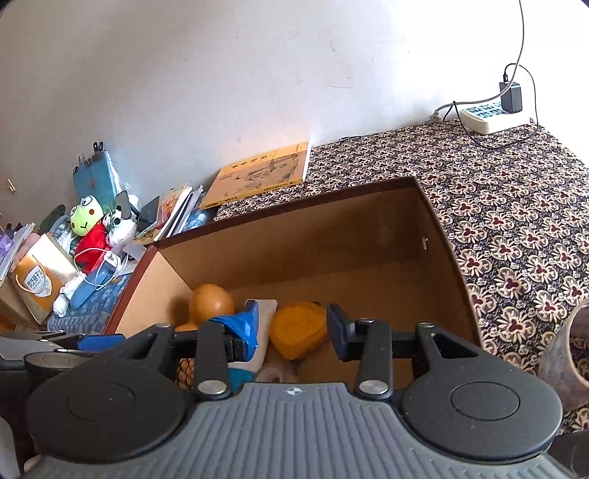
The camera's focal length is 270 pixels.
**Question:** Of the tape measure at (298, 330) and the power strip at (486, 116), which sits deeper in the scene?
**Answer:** The power strip

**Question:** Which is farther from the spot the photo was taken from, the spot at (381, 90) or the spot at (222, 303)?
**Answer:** The spot at (381, 90)

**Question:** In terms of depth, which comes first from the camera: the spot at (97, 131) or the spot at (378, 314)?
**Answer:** The spot at (378, 314)

